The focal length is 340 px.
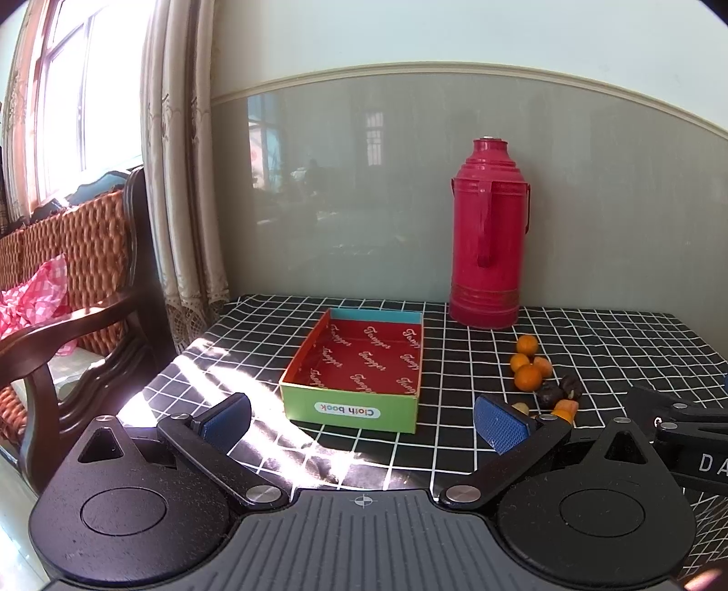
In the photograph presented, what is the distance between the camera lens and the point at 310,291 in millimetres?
852

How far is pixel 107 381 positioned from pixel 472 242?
2.967 feet

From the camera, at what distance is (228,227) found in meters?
0.837

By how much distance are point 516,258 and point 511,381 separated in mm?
249

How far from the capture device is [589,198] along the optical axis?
0.615 meters

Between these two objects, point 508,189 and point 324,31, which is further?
point 324,31

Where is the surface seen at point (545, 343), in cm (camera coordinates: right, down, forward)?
(33.8, 5.4, 56.8)

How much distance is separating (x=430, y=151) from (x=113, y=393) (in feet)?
3.131

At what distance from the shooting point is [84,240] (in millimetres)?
787

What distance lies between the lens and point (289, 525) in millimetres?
51

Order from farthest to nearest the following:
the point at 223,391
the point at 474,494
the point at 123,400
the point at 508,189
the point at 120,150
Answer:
the point at 120,150 > the point at 123,400 > the point at 508,189 > the point at 223,391 > the point at 474,494

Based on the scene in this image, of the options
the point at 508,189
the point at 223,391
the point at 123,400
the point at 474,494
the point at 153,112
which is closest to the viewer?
the point at 474,494

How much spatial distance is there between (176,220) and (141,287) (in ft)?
0.733

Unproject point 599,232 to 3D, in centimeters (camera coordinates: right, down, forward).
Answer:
(54.9, -18.9, 63.6)

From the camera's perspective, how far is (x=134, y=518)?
4.3 centimetres

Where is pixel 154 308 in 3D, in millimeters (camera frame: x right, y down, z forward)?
(-570, -15, 800)

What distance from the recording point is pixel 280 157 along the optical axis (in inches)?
29.20

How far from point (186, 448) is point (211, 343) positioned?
0.591 meters

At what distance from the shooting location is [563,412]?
0.358 meters

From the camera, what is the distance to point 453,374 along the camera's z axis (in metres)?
0.501

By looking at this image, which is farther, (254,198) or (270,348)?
(254,198)

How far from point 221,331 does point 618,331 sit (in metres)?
0.844

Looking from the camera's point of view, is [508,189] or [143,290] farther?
[143,290]
